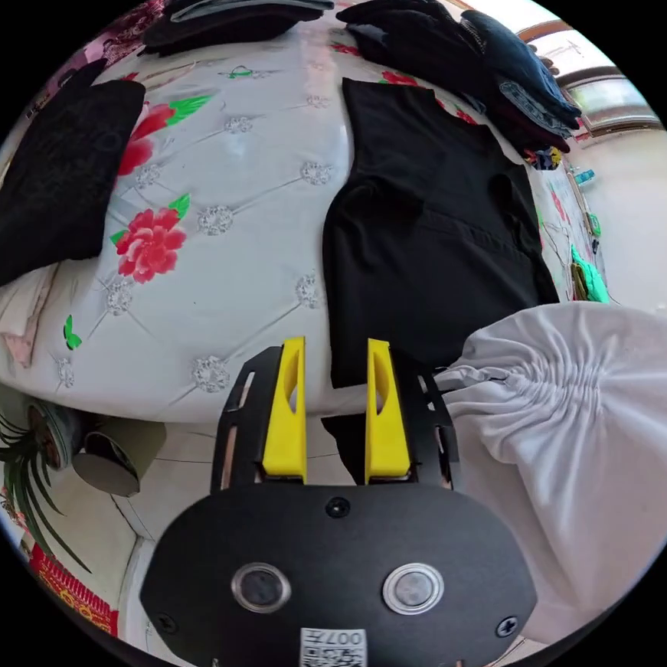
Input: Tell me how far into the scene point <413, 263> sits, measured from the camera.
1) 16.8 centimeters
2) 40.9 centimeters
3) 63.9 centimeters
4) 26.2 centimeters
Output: 4
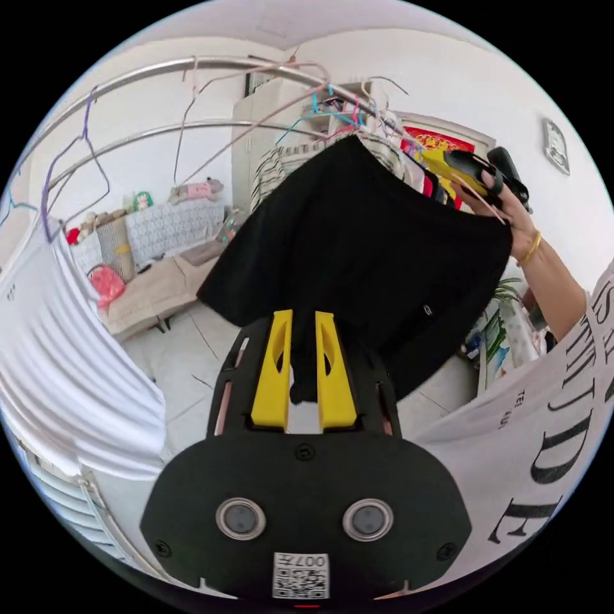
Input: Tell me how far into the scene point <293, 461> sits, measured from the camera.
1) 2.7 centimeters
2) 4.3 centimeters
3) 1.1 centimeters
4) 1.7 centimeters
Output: 2
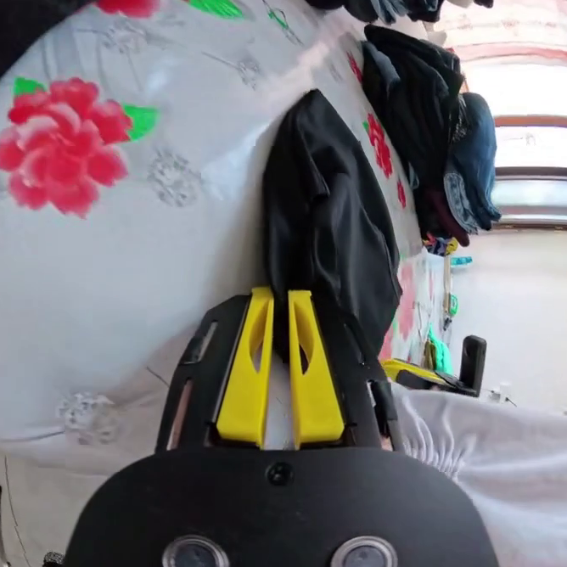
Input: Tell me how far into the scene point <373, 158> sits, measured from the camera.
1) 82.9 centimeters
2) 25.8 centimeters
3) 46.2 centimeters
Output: 3
